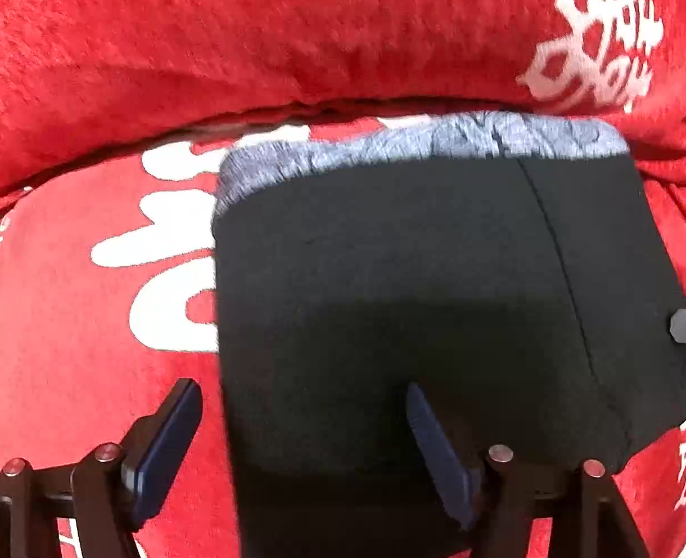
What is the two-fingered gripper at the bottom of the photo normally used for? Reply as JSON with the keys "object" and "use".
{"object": "gripper", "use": "grasping and holding things"}
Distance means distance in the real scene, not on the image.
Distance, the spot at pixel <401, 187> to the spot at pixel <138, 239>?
Roughly 6.7 inches.
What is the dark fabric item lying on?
It is lying on a red surface with white markings.
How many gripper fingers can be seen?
Two fingers
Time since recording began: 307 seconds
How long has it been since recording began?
307 seconds
